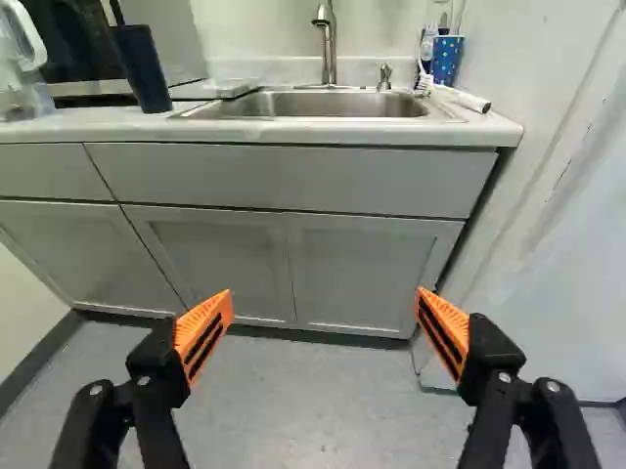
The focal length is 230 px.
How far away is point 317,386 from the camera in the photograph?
0.856 metres

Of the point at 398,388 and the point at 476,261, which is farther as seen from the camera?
the point at 398,388

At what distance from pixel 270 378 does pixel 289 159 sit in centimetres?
79.0

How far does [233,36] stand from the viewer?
34.10 inches

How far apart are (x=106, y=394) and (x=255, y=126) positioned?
491mm

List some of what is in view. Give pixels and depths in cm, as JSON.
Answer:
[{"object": "dark cup", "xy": [143, 65], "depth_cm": 50.0}, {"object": "spotted blue cup", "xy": [447, 60], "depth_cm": 71.4}, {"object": "white worktop", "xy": [60, 129], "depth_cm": 51.1}, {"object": "inset sink", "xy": [337, 105], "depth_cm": 83.9}]

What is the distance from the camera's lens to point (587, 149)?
32.0 cm

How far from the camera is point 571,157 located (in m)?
0.333

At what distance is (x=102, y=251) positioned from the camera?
0.786 meters

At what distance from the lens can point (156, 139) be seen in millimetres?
508

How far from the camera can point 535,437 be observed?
9.6cm

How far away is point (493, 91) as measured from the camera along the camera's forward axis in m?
0.533

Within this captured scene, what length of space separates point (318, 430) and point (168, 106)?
40.70 inches

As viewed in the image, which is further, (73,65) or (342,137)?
(73,65)

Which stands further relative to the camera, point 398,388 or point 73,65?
point 398,388

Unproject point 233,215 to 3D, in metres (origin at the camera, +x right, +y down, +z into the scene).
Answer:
(-0.238, -0.082, 0.625)

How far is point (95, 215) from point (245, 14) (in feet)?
2.810

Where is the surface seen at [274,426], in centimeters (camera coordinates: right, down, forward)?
(-15.8, 59.6, 76.6)
